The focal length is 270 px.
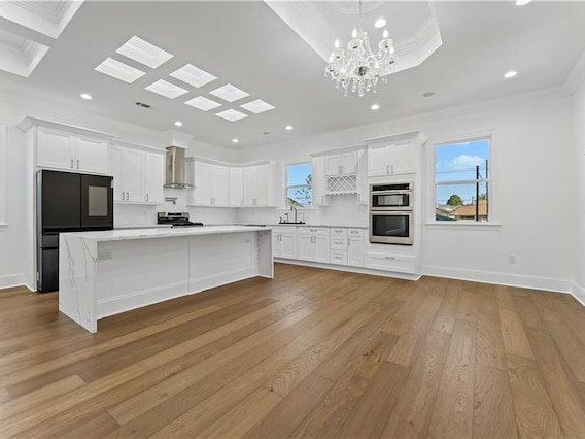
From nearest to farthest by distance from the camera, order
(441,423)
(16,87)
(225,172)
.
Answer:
(441,423)
(16,87)
(225,172)

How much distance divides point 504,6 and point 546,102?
2.51 metres

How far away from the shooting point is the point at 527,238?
4.34 meters

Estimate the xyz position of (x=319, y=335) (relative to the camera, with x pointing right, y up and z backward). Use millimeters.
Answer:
(256, -1080, -2562)

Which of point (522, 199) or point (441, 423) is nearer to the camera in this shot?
point (441, 423)

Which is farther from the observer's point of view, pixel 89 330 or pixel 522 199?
pixel 522 199

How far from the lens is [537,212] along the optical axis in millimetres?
4270

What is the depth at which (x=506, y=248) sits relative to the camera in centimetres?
448

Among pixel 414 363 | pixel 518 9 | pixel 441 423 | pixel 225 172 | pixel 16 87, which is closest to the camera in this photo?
pixel 441 423

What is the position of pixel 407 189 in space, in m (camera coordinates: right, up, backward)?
(2.03, 0.54, -4.87)

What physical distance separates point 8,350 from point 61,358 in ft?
1.76

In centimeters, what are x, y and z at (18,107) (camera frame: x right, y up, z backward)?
(-430, 176, -429)

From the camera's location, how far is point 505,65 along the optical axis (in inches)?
138

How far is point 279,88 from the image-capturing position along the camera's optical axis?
414 centimetres

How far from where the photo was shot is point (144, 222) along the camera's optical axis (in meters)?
5.90

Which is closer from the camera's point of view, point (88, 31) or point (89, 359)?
point (89, 359)

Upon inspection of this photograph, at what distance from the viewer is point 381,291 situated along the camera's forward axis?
4.10m

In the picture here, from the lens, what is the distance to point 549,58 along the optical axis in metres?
3.34

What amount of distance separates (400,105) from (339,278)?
10.5 ft

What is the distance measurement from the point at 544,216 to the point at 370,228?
2.60 m

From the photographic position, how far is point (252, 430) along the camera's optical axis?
1.42m

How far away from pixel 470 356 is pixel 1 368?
3.53 meters

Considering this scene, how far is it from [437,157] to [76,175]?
6201mm
